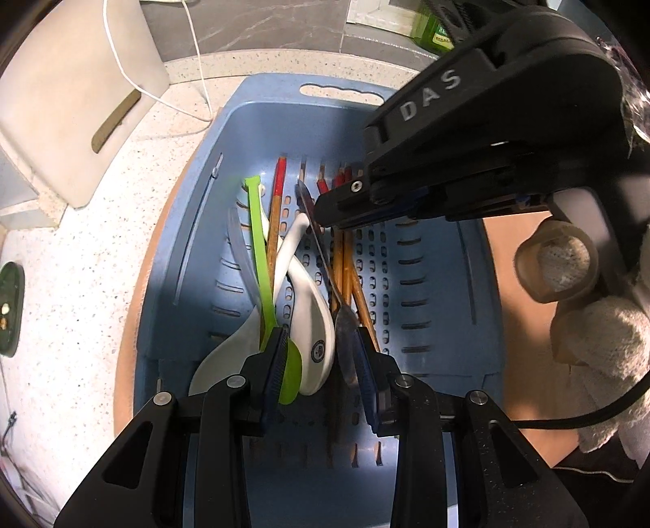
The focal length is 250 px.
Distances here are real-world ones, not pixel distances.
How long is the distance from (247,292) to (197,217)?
66 mm

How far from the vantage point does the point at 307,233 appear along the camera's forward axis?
0.194m

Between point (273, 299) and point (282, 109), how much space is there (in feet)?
0.467

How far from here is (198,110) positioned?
26.0 cm

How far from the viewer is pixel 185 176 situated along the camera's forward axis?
122mm

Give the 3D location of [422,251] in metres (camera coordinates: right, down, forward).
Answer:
(0.082, -0.015, 0.191)

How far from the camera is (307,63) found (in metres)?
0.293

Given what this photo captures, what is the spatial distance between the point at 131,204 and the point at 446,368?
312 mm

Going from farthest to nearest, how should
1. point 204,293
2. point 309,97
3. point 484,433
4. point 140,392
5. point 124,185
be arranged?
point 124,185 → point 309,97 → point 204,293 → point 140,392 → point 484,433

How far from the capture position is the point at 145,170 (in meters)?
0.215

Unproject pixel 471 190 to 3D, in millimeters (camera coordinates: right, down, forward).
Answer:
(73, -39, 101)

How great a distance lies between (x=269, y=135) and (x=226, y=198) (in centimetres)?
6.8

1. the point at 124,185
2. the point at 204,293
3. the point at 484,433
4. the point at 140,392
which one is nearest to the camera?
the point at 484,433

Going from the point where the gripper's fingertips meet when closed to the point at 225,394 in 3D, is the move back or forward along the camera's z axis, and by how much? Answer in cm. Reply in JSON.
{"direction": "back", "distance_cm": 6.2}

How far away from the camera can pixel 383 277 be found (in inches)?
7.51

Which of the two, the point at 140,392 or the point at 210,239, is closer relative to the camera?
the point at 140,392

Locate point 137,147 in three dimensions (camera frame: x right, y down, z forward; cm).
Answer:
(-23.5, -15.7, 22.7)

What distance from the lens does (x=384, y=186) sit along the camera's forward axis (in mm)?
91

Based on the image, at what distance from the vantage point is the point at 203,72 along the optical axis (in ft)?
0.930

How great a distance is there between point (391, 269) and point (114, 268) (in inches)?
9.73

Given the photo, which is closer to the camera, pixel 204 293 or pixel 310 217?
pixel 204 293

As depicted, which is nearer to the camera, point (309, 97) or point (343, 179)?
point (309, 97)

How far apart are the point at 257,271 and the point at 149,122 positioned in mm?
307

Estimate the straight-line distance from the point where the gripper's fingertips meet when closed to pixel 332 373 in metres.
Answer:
0.047

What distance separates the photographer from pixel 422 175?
0.078 metres

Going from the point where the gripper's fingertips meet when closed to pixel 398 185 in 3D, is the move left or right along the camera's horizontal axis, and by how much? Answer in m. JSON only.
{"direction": "right", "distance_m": 0.029}

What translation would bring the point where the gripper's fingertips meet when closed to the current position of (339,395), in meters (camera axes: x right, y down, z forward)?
(0.012, 0.050, 0.025)
